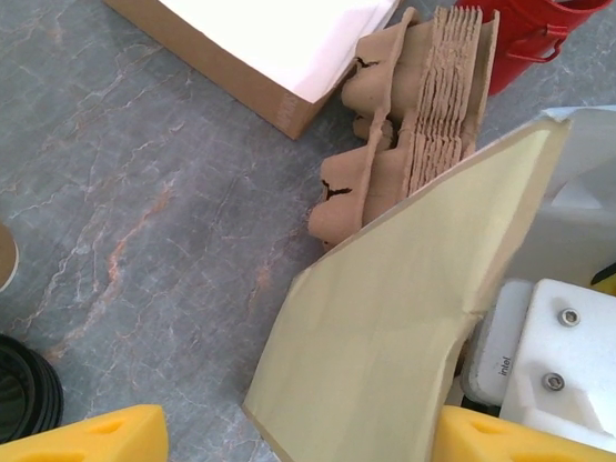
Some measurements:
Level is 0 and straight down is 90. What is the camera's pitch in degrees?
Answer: Approximately 70 deg.
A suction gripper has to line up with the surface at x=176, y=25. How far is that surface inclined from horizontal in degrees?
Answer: Approximately 88 deg.
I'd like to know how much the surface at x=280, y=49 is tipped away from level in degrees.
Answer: Approximately 3 deg.
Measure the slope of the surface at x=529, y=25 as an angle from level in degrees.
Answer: Approximately 88 deg.
